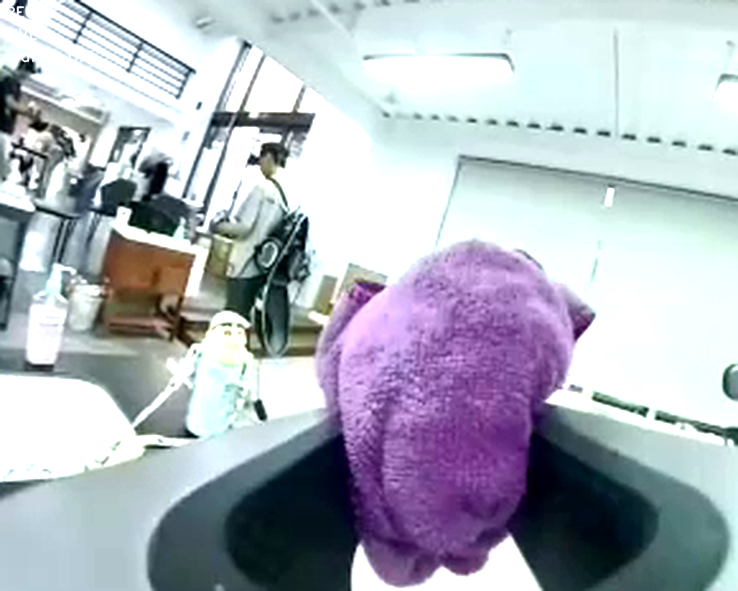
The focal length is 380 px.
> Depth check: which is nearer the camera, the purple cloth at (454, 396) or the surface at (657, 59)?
purple cloth at (454, 396)
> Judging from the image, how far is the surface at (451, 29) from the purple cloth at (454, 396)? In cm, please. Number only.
276
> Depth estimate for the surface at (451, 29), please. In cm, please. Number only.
213
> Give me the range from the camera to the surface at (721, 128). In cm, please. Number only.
214
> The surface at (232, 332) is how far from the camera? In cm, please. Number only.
67
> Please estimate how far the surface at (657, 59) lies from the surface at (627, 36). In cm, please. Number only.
31
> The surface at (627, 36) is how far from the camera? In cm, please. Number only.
169
